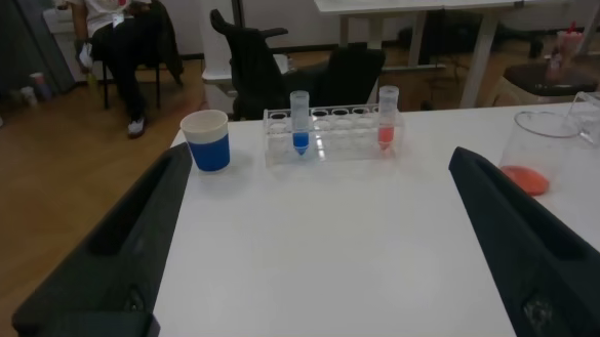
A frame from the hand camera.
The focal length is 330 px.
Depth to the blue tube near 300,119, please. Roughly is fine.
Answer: 53 centimeters
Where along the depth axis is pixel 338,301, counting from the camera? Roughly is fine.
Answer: 37 centimeters
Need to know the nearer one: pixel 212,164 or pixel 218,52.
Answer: pixel 212,164
